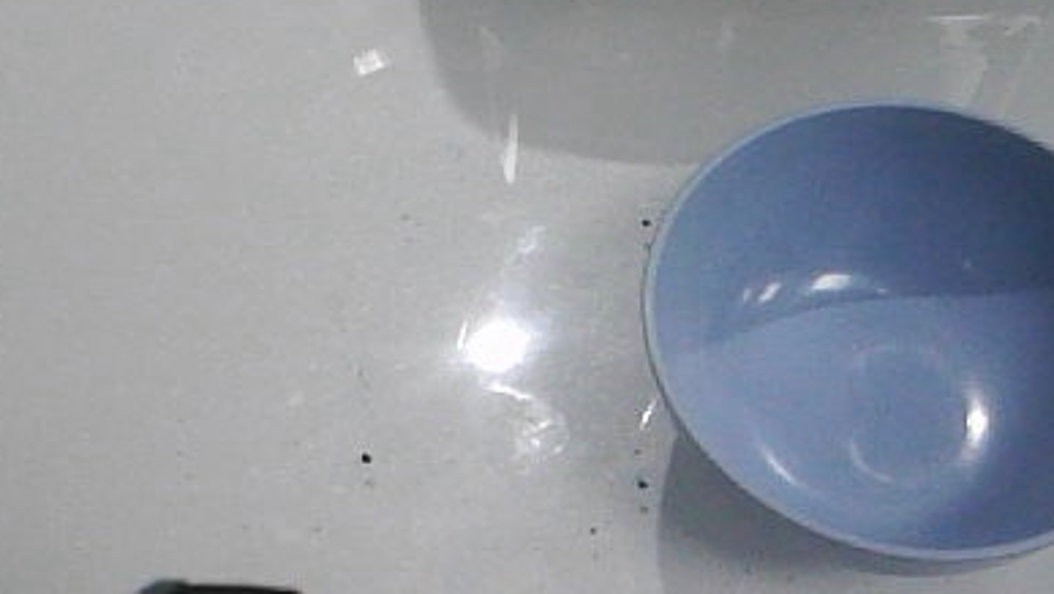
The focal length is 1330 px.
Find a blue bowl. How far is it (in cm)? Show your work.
Location: (913, 333)
Edges: (815, 531), (1013, 133)
Apparent span = sqrt((1013 - 815)**2 + (531 - 133)**2) = 445 px
Real span ~ 12.1 cm
Distance from the camera = focal length * real span / apparent span = 1330 * 12.1 / 445 = 36.2 cm
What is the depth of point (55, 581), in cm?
35.9
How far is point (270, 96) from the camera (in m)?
0.44
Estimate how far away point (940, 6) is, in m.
0.46
